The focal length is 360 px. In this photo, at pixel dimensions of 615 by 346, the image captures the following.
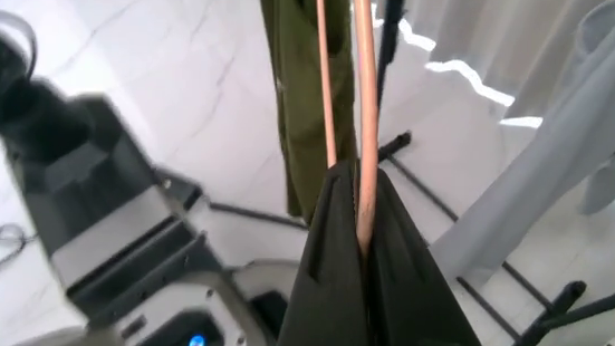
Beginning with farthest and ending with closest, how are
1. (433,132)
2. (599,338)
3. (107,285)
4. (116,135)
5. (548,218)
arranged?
(433,132)
(548,218)
(599,338)
(116,135)
(107,285)

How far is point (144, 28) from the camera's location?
1756 mm

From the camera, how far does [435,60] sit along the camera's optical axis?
1531 millimetres

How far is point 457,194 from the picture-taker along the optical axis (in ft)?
3.922

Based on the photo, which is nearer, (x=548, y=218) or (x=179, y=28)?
(x=548, y=218)

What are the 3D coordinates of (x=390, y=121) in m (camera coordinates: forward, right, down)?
(1.394, 0.323, -0.202)

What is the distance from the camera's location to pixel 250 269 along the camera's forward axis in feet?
2.759

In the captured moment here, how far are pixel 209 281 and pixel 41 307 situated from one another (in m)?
0.988

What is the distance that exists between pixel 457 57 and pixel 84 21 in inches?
69.75

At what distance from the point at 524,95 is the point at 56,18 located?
7.114ft

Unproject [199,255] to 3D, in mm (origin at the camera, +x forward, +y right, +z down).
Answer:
(419, -124, 95)

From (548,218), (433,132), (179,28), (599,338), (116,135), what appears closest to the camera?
(116,135)

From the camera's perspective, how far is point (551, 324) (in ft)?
2.823

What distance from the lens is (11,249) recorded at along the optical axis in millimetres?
1169

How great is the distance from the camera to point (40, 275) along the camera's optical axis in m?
1.117

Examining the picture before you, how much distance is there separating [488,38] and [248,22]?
106.3 centimetres

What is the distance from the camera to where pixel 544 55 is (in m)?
1.143

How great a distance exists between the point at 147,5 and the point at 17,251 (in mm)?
1302

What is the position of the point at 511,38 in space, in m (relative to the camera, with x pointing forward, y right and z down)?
(1.248, 0.727, -0.478)

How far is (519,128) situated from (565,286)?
0.598 m

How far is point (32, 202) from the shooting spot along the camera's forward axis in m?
0.451

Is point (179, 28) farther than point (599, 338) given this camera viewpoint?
Yes

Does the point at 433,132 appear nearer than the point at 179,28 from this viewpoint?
Yes
